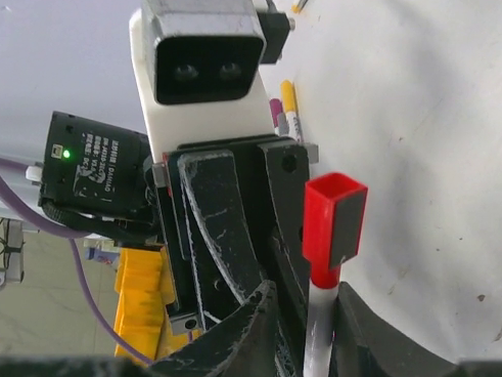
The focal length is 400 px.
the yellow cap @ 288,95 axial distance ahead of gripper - 269 millimetres
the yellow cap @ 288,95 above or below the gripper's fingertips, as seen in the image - Above
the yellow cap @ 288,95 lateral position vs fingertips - Left: 19 millimetres
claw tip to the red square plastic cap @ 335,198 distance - 54 millimetres
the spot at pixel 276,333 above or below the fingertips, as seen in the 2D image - Below
